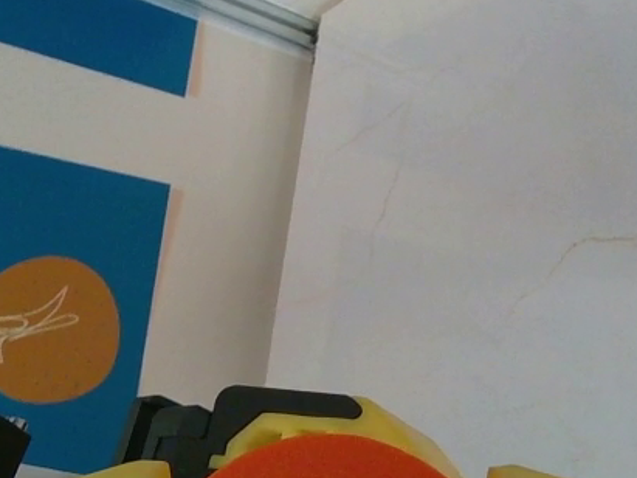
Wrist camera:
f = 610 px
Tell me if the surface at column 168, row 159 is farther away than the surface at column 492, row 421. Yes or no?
Yes
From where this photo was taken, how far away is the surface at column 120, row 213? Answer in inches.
28.0
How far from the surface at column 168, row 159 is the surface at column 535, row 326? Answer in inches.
19.7
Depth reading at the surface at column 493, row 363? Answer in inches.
16.3
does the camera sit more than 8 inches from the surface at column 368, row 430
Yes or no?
No
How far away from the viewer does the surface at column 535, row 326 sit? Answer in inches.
15.3
